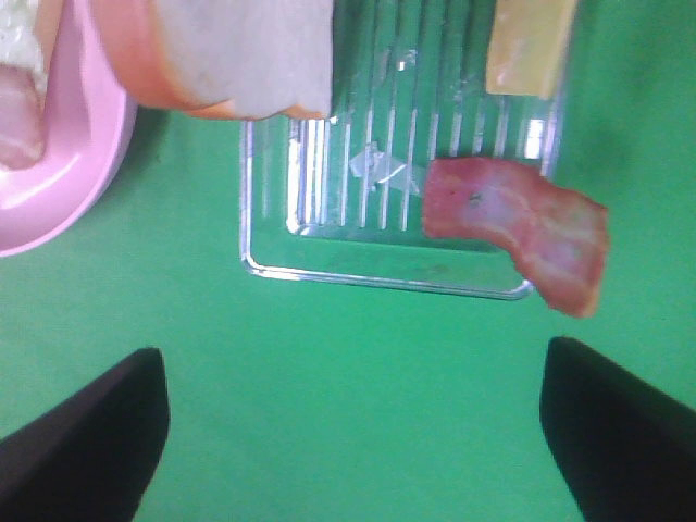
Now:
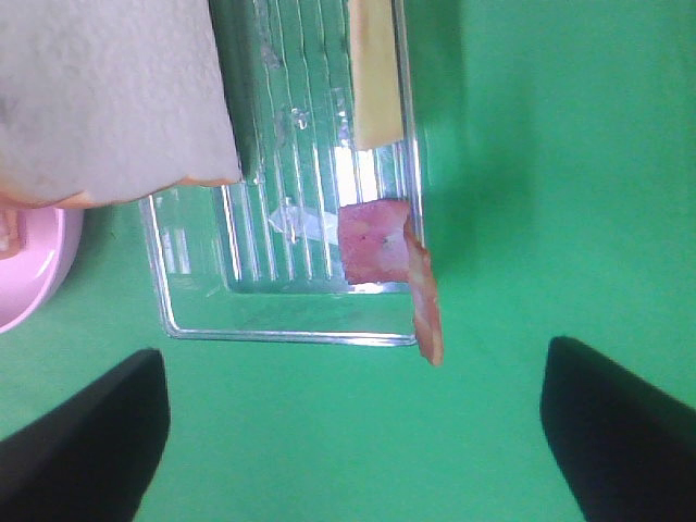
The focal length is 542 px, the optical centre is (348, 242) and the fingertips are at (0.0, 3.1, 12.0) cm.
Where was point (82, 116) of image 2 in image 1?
[242, 12]
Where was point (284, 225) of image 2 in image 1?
[365, 170]
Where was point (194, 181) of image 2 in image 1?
[300, 109]
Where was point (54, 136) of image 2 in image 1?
[221, 29]
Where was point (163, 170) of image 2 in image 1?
[285, 91]
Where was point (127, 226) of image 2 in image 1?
[177, 150]
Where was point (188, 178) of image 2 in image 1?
[297, 106]
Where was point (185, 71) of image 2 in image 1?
out of view
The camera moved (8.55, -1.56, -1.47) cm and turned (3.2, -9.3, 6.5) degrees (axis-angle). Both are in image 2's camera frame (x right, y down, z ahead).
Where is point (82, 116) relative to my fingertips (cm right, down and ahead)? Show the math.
In image 1: (242, 12)
Lens distortion: small
With the camera's turn undone = (242, 12) rotated by (-3.2, 9.3, -6.5) degrees = (310, 59)
Shift in x = 310 - 82 = 228 px
Pixels from centre = 310 - 348 = -38 px
Depth = (focal length * move right - pixels from centre * move ahead) / shift = (542 * 8.55 - (-38) * (-1.47)) / 228 = (4634.1 - 55.86) / 228 = 4578.24 / 228 = 20.1 cm
Right of the camera = (x - centre x) * depth / focal length = (82 - 348) * 20.1 / 542 = -9.9 cm
Down from the camera = (y - centre y) * depth / focal length = (116 - 242) * 20.1 / 542 = -4.7 cm
From the fingertips = (right, down, depth) - fingertips = (-9.9, -4.7, 20.1) - (0.0, 3.1, 12.0) = (-9.9, -7.8, 8.1) cm
Is that point where the fingertips would close? no
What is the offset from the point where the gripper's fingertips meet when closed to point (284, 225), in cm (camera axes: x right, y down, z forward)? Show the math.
In image 1: (365, 170)
Lens distortion: small
With the camera's turn undone = (365, 170) rotated by (-3.2, 9.3, -6.5) degrees = (447, 193)
Shift in x = 447 - 284 = 163 px
Pixels from centre = 447 - 348 = 99 px
Depth = (focal length * move right - pixels from centre * move ahead) / shift = (542 * 8.55 - 99 * (-1.47)) / 163 = (4634.1 - (-145.53)) / 163 = 4779.63 / 163 = 29.3 cm
Right of the camera = (x - centre x) * depth / focal length = (284 - 348) * 29.3 / 542 = -3.5 cm
Down from the camera = (y - centre y) * depth / focal length = (225 - 242) * 29.3 / 542 = -0.9 cm
From the fingertips = (right, down, depth) - fingertips = (-3.5, -0.9, 29.3) - (0.0, 3.1, 12.0) = (-3.5, -4.0, 17.3) cm
Is that point where the fingertips would close? no
